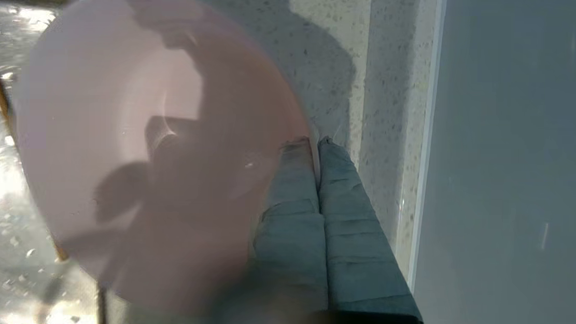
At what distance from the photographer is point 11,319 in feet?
1.11

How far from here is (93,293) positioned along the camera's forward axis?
1.188ft

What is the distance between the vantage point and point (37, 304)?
34.6 cm

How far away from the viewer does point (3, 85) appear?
0.32 meters

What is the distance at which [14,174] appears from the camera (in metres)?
0.33

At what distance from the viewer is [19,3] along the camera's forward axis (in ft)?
1.04

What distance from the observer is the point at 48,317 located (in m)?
0.35

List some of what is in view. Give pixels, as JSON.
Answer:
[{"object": "pale pink bowl", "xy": [143, 139]}]

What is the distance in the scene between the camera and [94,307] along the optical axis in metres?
0.36
